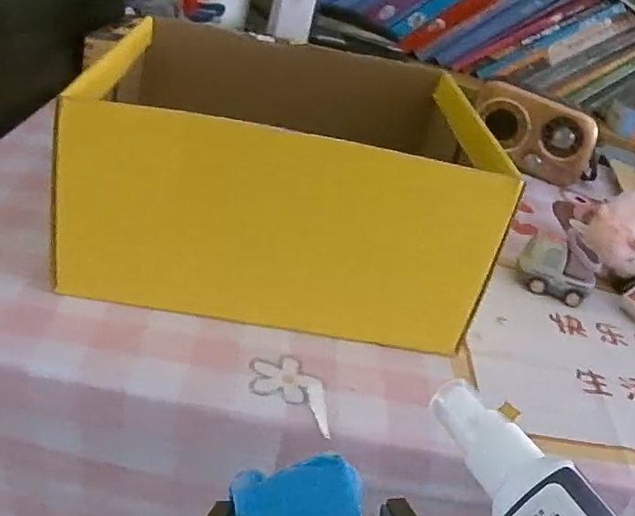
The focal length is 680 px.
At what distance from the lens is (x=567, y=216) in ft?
2.105

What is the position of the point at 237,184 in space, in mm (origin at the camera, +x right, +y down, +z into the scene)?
(-39, -36, 332)

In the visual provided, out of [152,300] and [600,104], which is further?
[600,104]

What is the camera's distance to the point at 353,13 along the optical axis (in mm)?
846

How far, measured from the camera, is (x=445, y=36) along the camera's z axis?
2.850 feet

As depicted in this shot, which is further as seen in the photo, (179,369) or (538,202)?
(538,202)

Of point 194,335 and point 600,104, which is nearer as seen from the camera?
point 194,335

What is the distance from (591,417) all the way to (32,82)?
0.565 meters

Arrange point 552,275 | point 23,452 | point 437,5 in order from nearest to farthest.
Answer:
point 23,452, point 552,275, point 437,5

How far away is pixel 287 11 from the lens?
2.578 feet

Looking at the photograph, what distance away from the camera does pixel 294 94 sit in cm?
51.4

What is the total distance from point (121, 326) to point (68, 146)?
3.91 inches

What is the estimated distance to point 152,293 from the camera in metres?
0.363

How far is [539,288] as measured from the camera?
0.483m

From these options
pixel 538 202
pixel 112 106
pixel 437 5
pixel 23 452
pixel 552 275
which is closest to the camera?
pixel 112 106

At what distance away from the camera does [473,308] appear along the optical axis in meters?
0.376

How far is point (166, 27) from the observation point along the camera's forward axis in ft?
1.601

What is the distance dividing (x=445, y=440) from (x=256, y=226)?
0.144 metres

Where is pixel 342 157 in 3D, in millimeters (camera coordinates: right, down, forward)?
(12, -48, 325)

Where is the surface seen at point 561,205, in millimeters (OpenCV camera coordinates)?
(248, -58, 663)

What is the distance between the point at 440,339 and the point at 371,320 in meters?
0.044

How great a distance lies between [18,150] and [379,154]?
0.327 metres

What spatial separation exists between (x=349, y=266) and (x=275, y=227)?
4.5cm
